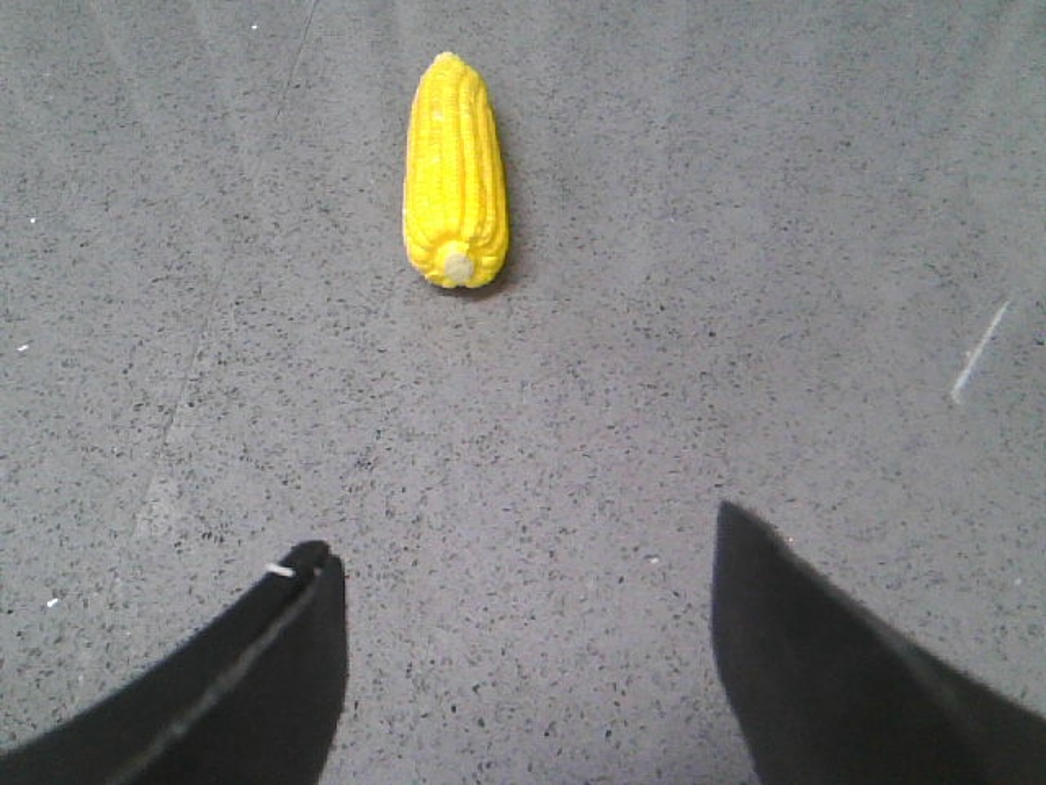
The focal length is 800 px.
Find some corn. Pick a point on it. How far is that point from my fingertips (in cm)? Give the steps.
Where the fingertips would meet: at (538, 594), depth ≈ 11.7 cm
Corn: at (456, 170), depth ≈ 37.8 cm
Ahead = object depth - fingertip depth = 37.8 - 11.7 = 26.1 cm
Right of the fingertips ≈ -3.2 cm
Down from the fingertips ≈ -12.7 cm
Straight-line distance = sqrt(ahead^2 + right^2 + down^2) = sqrt(26.1^2 + (-3.2)^2 + (-12.7)^2) = 29.2 cm
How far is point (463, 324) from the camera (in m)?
0.380
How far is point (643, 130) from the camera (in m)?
0.478
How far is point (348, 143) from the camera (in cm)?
46.8
